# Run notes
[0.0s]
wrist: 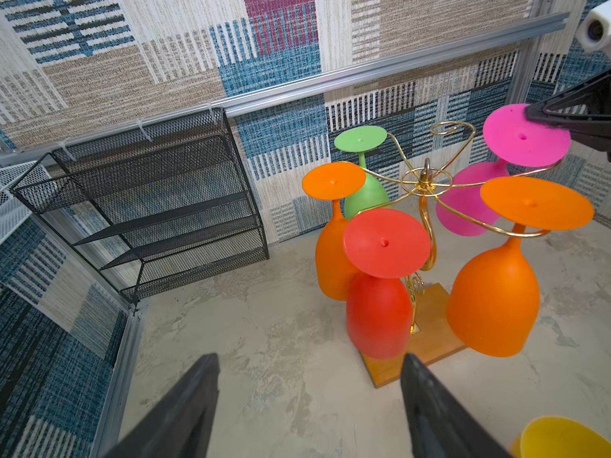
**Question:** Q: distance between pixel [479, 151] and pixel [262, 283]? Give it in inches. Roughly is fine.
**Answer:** 31 in

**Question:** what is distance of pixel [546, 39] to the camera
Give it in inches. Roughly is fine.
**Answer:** 25 in

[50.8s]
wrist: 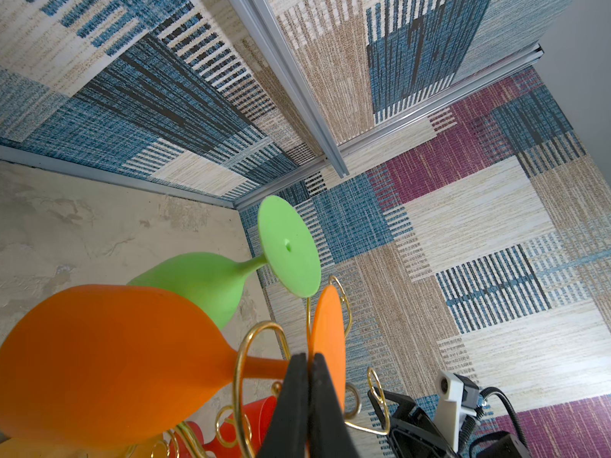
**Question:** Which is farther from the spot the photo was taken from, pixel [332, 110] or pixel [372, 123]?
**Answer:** pixel [372, 123]

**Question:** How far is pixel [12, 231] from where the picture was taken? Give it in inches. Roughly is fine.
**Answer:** 13 in

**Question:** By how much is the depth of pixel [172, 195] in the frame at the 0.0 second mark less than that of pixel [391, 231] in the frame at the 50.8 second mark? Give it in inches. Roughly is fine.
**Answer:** 5 in

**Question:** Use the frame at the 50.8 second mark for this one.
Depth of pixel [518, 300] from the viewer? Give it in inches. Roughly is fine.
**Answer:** 26 in

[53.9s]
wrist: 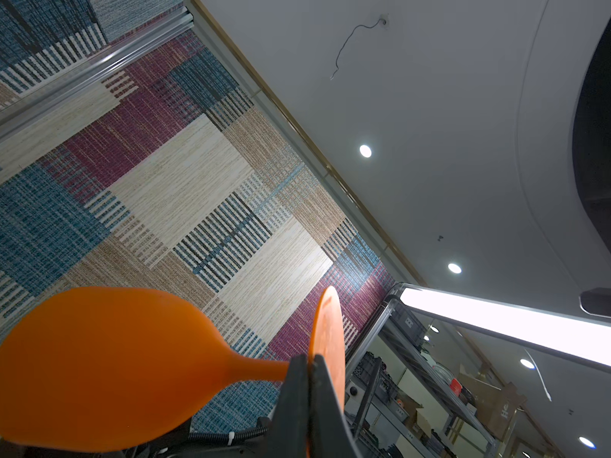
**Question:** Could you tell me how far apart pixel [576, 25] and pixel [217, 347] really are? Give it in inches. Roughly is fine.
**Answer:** 62 in

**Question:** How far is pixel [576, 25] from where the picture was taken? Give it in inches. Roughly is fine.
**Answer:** 38 in

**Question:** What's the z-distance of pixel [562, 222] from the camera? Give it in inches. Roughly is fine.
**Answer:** 60 in

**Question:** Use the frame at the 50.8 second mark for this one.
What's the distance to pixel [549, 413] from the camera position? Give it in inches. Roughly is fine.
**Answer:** 25 in

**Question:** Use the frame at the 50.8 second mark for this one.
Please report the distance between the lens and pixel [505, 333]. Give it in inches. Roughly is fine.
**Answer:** 26 in

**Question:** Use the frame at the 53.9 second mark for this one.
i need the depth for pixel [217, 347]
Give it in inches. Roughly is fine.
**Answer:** 5 in

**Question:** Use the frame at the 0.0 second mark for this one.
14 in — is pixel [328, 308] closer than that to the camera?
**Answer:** nope

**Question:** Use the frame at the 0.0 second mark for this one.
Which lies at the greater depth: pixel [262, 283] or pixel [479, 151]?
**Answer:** pixel [479, 151]

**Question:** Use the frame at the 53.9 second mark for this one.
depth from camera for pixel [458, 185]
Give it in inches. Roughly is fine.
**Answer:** 73 in

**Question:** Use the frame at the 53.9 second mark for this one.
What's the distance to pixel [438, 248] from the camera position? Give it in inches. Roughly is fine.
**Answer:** 99 in

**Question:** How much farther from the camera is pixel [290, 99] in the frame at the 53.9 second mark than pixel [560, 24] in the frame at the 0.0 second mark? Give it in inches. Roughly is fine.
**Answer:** 75 in

